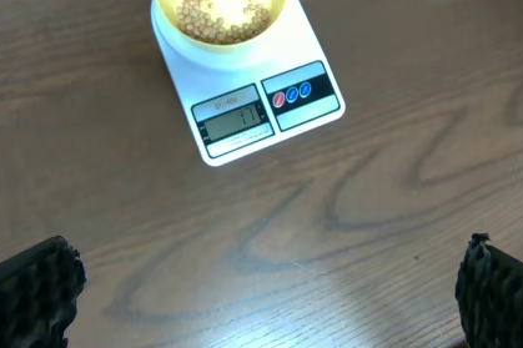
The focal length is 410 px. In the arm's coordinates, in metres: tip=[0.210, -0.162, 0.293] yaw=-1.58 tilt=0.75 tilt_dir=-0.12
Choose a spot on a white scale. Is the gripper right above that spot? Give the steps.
White scale: pixel (259, 102)
Spot straight below the gripper: (237, 250)
Error right in the picture ≈ 0.015 m
Error up in the picture ≈ 0.138 m
Picture right, in the arm's axes = (cos(yaw), sin(yaw)) = (cos(-1.58), sin(-1.58)) = (-0.009, -1.000)
Picture up, in the arm's axes = (-sin(yaw), cos(yaw)) = (1.000, -0.009)
Move = error right × picture right + error up × picture up = 0.015 × (-0.009, -1.000) + 0.138 × (1.000, -0.009) = (0.138, -0.016) m
New position = tip + move = (0.210, -0.162) + (0.138, -0.016) = (0.348, -0.178) m
Length of the move = √(0.138² + (-0.016)²) = 0.139 m
Lined up (within 0.02 m)? 0.139 ≥ 0.02, so no
